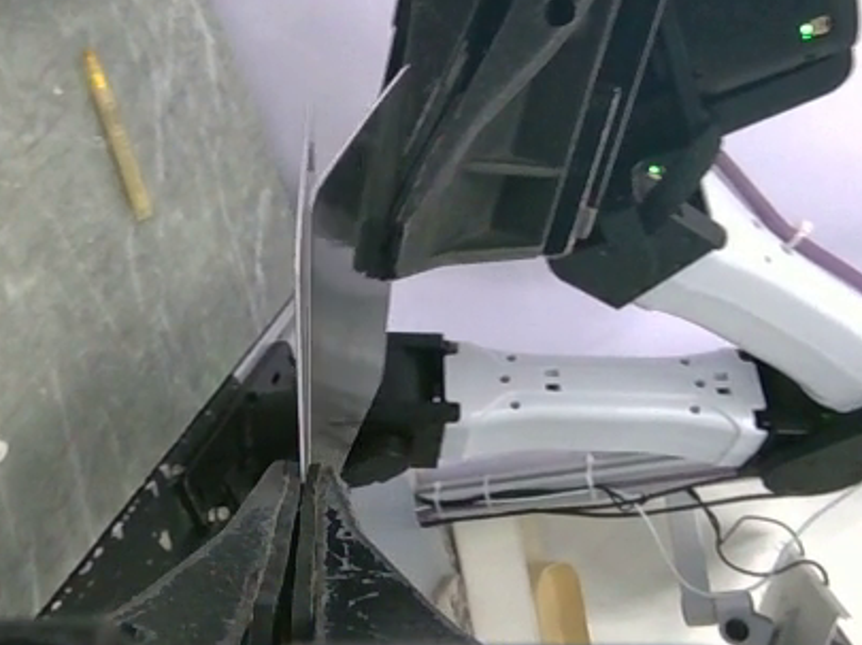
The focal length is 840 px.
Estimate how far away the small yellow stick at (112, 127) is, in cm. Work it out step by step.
Real span ≈ 10.7 cm
Opposite edges: (86, 49), (145, 220)
Span in pixels = √((145 − 86)² + (220 − 49)²) = 181 px
Distance = focal length × real span ÷ span in pixels = 840 × 10.7 ÷ 181 = 49.7 cm
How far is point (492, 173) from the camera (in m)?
0.221
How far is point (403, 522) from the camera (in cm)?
86.1
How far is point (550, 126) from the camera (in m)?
0.224
